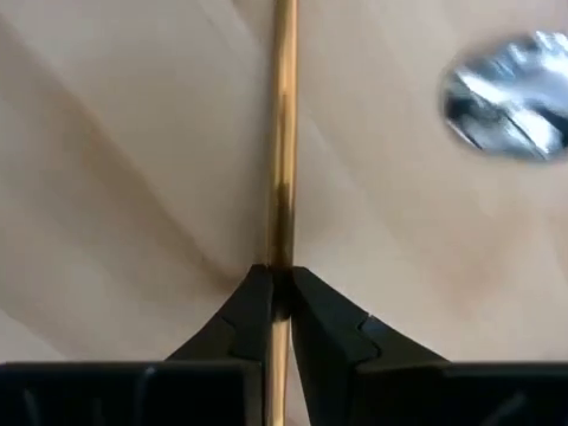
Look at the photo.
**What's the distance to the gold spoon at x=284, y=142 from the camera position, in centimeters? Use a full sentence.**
From the lens, the gold spoon at x=284, y=142 is about 10.1 cm away.

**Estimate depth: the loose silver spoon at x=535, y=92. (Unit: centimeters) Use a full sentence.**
Along the camera's viewing axis, the loose silver spoon at x=535, y=92 is 11.8 cm out.

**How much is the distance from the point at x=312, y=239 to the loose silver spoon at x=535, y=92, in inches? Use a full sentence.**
distance from the point at x=312, y=239 to the loose silver spoon at x=535, y=92 is roughly 3.0 in

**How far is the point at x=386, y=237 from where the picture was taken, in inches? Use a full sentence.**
In this image, the depth of the point at x=386, y=237 is roughly 4.7 in.

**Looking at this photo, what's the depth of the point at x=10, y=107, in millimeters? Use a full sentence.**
The point at x=10, y=107 appears at a camera distance of 79 mm.

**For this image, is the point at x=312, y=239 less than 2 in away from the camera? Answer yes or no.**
no

